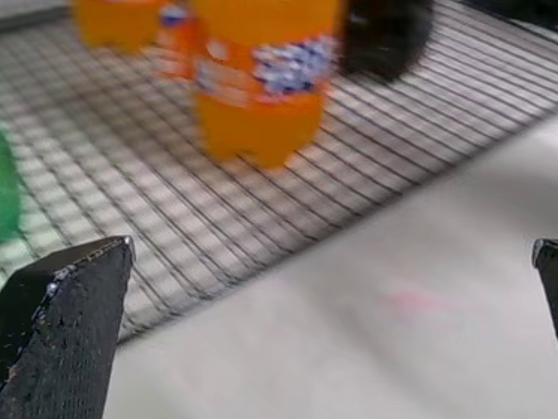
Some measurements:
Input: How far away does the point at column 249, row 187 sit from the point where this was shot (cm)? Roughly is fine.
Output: 26 cm
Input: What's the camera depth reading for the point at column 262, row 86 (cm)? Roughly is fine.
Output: 24 cm
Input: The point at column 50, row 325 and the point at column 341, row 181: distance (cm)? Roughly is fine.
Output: 21 cm
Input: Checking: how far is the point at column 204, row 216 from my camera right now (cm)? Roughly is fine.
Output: 25 cm
